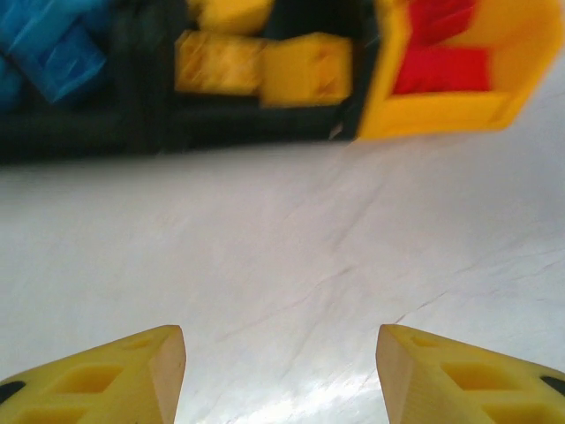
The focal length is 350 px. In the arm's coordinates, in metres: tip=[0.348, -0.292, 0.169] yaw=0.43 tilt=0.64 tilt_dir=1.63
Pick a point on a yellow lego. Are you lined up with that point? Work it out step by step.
Yellow lego: at (306, 70)
Spot straight below the gripper: (223, 295)
Gap right in the image ≈ 0.035 m
Gap up in the image ≈ 0.122 m
Image right, in the arm's axes = (cos(yaw), sin(yaw)) = (cos(0.43), sin(0.43)) = (0.909, 0.417)
Image up, in the arm's axes = (-sin(yaw), cos(yaw)) = (-0.417, 0.909)
Move = gap right · image right + gap up · image up = 0.035 · (0.909, 0.417) + 0.122 · (-0.417, 0.909) = (-0.019, 0.125) m
Target = tip + move = (0.348, -0.292) + (-0.019, 0.125) = (0.329, -0.167) m
Length of the move = √((-0.019)² + 0.125²) = 0.126 m
Lined up (within 0.02 m)? 0.126 ≥ 0.02, so no
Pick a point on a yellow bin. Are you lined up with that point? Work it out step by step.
Yellow bin: at (521, 31)
Spot straight below the gripper: (223, 295)
Gap right in the image ≈ 0.182 m
Gap up in the image ≈ 0.167 m
Image right, in the arm's axes = (cos(yaw), sin(yaw)) = (cos(0.43), sin(0.43)) = (0.909, 0.417)
Image up, in the arm's axes = (-sin(yaw), cos(yaw)) = (-0.417, 0.909)
Move = gap right · image right + gap up · image up = 0.182 · (0.909, 0.417) + 0.167 · (-0.417, 0.909) = (0.096, 0.228) m
Target = tip + move = (0.348, -0.292) + (0.096, 0.228) = (0.444, -0.064) m
Length of the move = √(0.096² + 0.228²) = 0.247 m
Lined up (within 0.02 m)? 0.247 ≥ 0.02, so no
